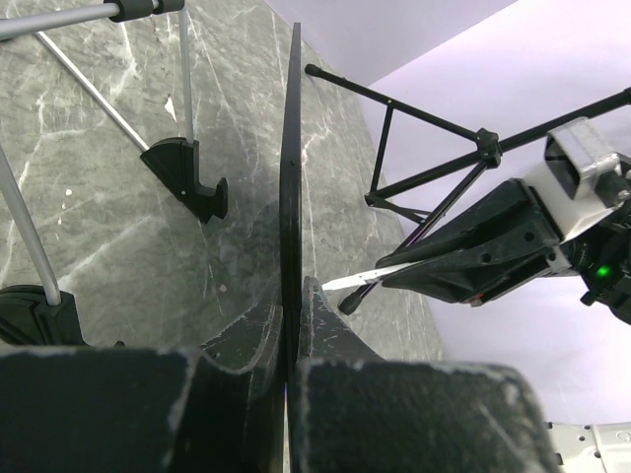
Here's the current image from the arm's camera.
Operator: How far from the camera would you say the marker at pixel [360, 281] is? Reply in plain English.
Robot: Estimated at 30.6 cm.
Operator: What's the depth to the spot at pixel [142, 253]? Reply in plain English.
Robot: Somewhere near 25.5 cm.
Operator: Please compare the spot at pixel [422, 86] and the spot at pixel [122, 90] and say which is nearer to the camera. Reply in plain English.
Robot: Looks like the spot at pixel [122, 90].
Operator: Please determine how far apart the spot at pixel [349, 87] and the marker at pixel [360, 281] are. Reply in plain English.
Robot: They're about 43.9 cm apart.
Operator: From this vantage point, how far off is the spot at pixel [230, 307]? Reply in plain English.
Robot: Looks like 30.6 cm.
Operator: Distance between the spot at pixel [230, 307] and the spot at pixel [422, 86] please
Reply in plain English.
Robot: Close to 76.4 cm.
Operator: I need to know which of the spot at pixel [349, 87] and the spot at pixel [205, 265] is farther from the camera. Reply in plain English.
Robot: The spot at pixel [349, 87] is the more distant one.
